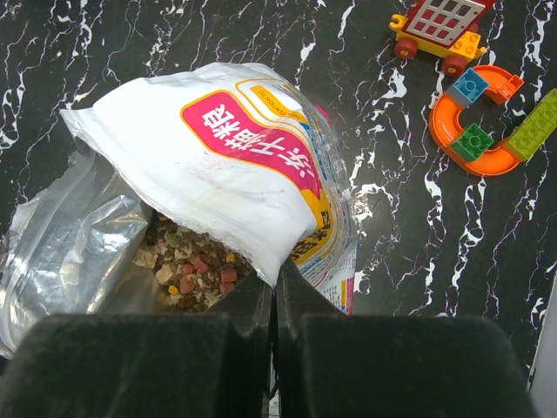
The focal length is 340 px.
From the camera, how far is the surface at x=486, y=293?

approx. 0.424 meters

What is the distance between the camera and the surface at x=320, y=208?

approx. 0.152 meters

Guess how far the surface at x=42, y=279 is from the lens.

approx. 0.201 meters

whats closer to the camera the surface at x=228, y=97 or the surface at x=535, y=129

the surface at x=228, y=97

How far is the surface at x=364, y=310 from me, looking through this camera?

approx. 0.423 meters

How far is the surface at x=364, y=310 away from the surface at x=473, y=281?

approx. 0.143 meters

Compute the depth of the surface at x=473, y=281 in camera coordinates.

approx. 0.425 meters

